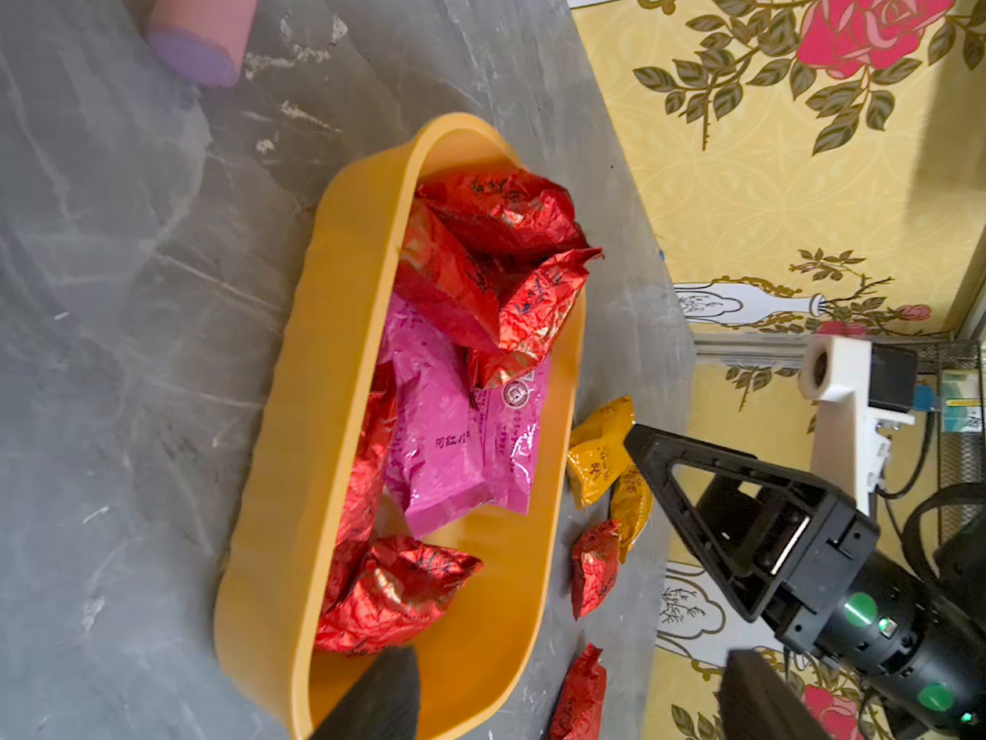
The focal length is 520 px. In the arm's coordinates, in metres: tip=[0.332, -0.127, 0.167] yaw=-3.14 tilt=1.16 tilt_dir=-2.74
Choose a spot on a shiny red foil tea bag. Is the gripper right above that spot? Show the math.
Shiny red foil tea bag: pixel (409, 579)
Going straight down, the gripper lands at: (98, 529)
Gap right in the image ≈ 0.092 m
Gap up in the image ≈ -0.046 m
Image right, in the arm's axes = (cos(yaw), sin(yaw)) = (cos(-3.14), sin(-3.14)) = (-1.000, -0.002)
Image up, in the arm's axes = (-sin(yaw), cos(yaw)) = (0.002, -1.000)
Move = gap right · image right + gap up · image up = 0.092 · (-1.000, -0.002) + (-0.046) · (0.002, -1.000) = (-0.092, 0.046) m
New position = tip + move = (0.332, -0.127) + (-0.092, 0.046) = (0.240, -0.081) m
Length of the move = √((-0.092)² + 0.046²) = 0.103 m
Lined up (within 0.02 m)? 0.103 ≥ 0.02, so no
